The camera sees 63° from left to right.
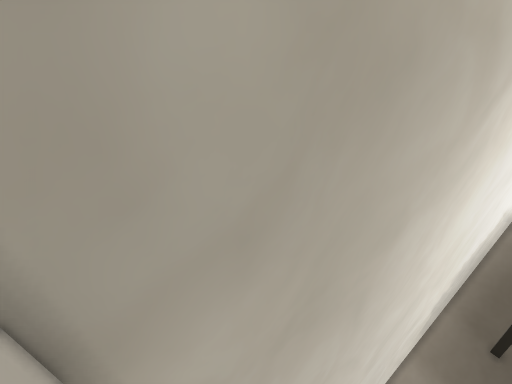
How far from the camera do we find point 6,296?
11.59 inches

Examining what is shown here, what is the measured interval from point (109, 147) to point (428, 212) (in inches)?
38.35

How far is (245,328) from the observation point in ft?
2.037

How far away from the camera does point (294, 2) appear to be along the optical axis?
1.157 ft

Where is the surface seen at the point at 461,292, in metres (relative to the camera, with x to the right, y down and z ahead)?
(1.426, 0.697, 2.922)

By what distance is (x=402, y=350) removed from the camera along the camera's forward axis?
2311 millimetres

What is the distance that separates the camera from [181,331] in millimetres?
492

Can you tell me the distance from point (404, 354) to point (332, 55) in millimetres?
2481

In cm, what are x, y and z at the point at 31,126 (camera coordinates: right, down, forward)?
(-13.2, -3.9, 24.8)

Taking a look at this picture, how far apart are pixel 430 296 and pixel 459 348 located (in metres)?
0.938

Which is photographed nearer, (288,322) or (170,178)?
(170,178)

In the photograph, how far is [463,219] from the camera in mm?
1557

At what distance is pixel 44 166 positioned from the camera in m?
0.266

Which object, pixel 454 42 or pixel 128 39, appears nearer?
pixel 128 39

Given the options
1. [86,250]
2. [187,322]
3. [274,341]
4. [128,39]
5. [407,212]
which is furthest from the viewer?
[407,212]

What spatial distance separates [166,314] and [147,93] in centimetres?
25.5

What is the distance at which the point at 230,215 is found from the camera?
44.4cm

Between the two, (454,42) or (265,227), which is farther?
(454,42)

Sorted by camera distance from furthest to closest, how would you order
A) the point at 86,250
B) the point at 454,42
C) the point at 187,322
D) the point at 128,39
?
1. the point at 454,42
2. the point at 187,322
3. the point at 86,250
4. the point at 128,39

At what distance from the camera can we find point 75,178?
0.287 m

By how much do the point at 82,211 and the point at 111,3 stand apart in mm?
143

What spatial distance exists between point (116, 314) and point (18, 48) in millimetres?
254

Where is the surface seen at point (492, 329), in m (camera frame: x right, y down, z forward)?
(1.532, 0.891, 2.728)
